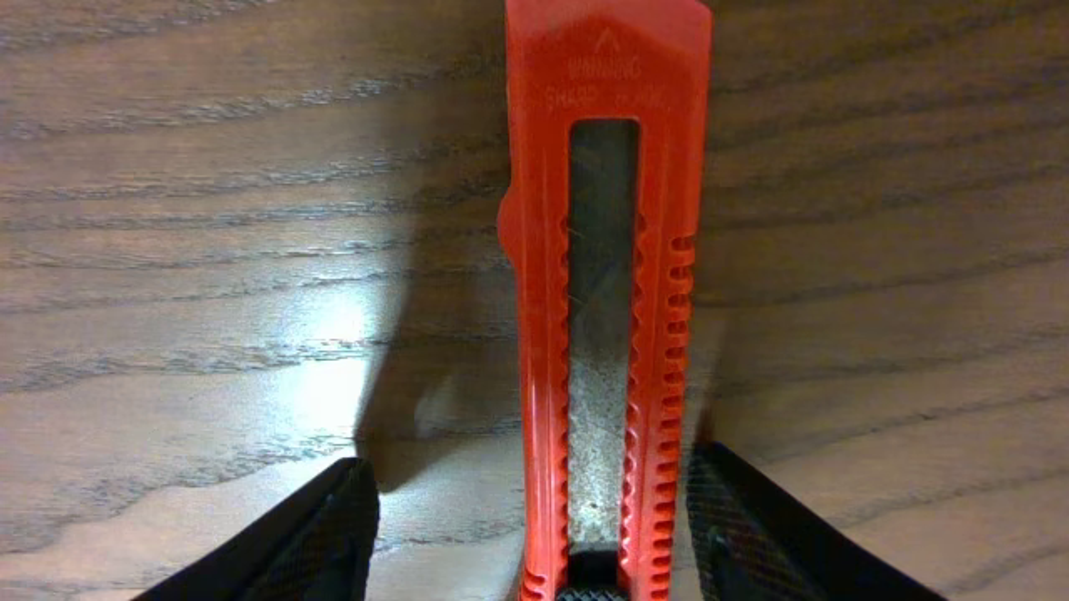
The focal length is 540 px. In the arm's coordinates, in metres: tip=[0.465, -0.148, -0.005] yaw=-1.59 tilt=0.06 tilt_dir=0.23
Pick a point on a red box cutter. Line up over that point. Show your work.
Red box cutter: pixel (607, 55)
Spot straight below the gripper: (528, 497)
Offset right in the image ≈ 0.010 m
Offset up in the image ≈ 0.070 m
Image right, in the arm's axes = (cos(yaw), sin(yaw)) = (cos(-1.59), sin(-1.59)) = (-0.019, -1.000)
Image up, in the arm's axes = (-sin(yaw), cos(yaw)) = (1.000, -0.019)
Move = offset right * image right + offset up * image up = 0.010 * (-0.019, -1.000) + 0.070 * (1.000, -0.019) = (0.070, -0.011) m
New position = tip + move = (0.465, -0.148) + (0.070, -0.011) = (0.535, -0.159) m
Length of the move = sqrt(0.070^2 + (-0.011)^2) = 0.071 m
Lined up to begin with (within 0.02 m)? 0.071 >= 0.02, so no
